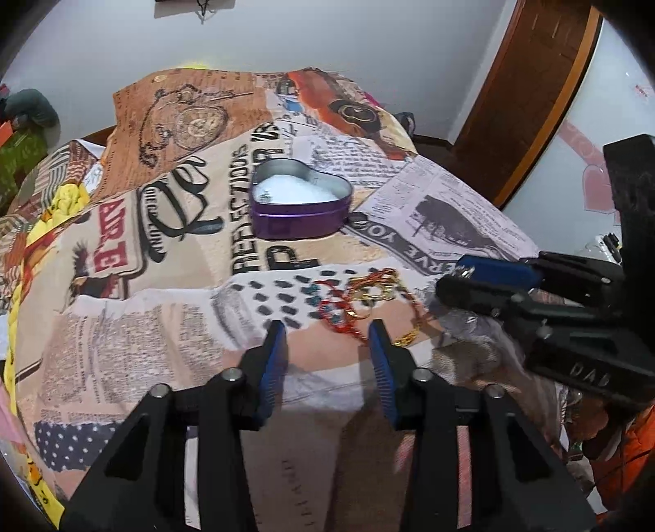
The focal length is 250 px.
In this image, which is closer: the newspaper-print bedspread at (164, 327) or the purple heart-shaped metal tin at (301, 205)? newspaper-print bedspread
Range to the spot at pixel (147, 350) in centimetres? 12.8
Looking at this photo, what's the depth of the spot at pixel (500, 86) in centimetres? 121.6
